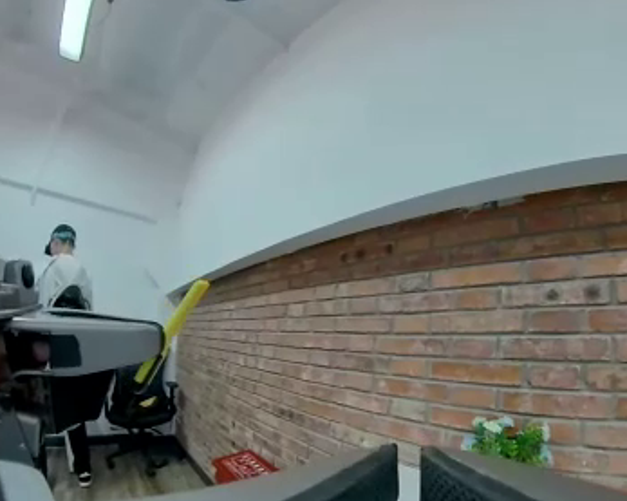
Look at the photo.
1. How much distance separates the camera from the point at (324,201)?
96.8cm
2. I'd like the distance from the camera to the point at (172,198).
357.7cm
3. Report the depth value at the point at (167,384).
248.8cm
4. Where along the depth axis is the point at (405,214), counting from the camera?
75.0cm
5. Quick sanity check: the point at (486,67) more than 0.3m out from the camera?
Yes
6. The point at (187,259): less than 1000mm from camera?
No
